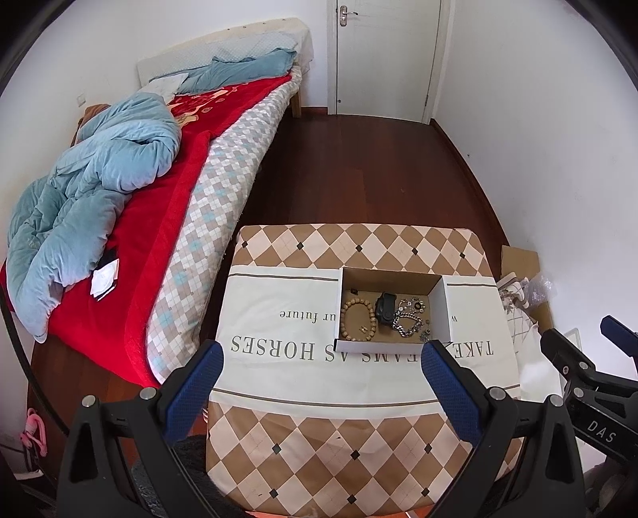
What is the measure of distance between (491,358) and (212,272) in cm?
60.8

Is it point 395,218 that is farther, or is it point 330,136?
point 330,136

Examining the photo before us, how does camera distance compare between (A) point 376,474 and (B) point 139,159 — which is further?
(B) point 139,159

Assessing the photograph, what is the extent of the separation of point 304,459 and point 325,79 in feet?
7.425

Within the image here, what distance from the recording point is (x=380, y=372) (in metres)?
0.365

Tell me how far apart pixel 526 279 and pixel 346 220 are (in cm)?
85.9

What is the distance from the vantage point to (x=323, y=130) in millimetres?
1669

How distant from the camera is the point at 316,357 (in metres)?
0.383

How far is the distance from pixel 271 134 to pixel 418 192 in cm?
85.6

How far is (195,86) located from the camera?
1.219 metres

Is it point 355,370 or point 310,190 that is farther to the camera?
point 310,190

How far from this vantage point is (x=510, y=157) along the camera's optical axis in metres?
0.869

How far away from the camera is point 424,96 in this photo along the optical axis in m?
1.589

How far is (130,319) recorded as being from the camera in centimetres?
35.3

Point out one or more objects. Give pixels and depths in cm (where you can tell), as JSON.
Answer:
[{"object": "open cardboard box", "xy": [446, 305], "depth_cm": 35.2}, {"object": "wooden bead bracelet", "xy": [358, 321]}, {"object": "bed", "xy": [168, 207], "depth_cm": 50.9}]

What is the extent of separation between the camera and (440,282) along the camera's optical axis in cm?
38.3

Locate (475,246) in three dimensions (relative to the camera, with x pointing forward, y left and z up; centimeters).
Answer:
(50.0, -36.9, 5.6)

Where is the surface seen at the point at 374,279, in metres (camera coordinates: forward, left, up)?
(0.409, -0.091, -0.015)
